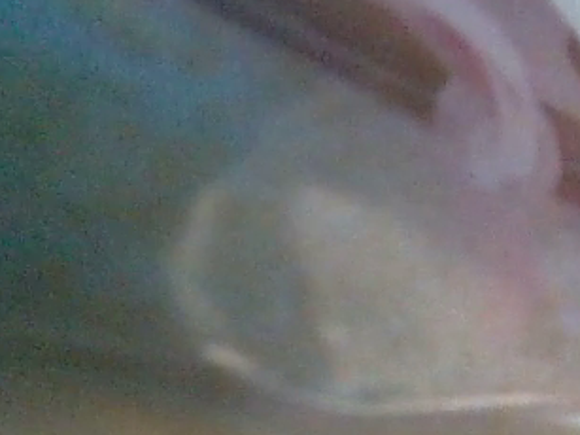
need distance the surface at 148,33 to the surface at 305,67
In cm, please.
1.2 centimetres
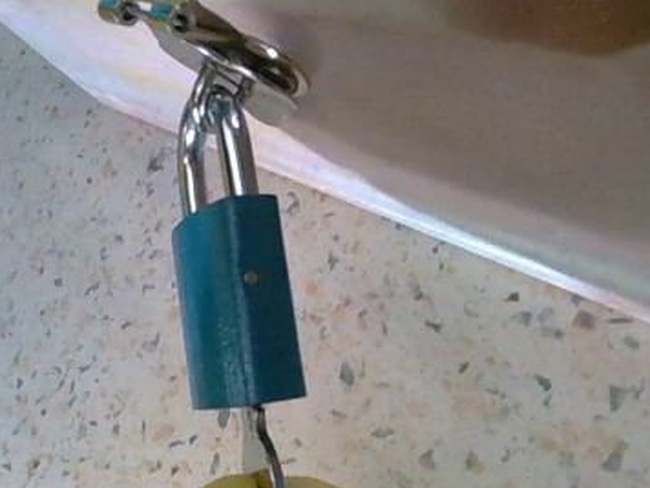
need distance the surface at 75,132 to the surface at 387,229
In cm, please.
11.0 centimetres
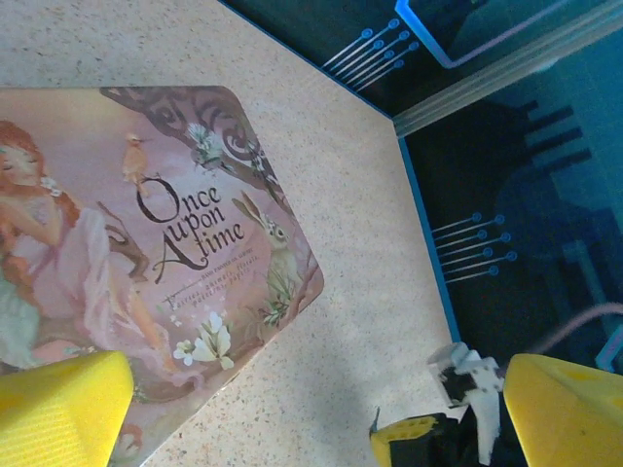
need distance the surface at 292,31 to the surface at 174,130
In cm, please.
41.1 centimetres
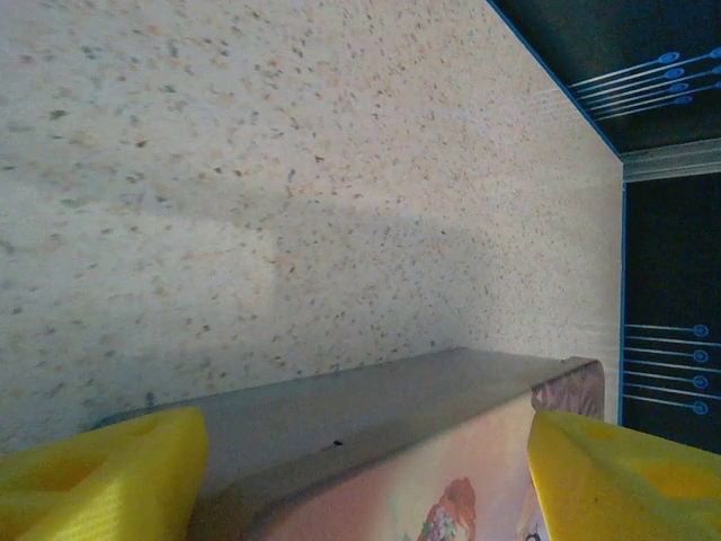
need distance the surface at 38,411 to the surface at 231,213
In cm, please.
8.7 centimetres
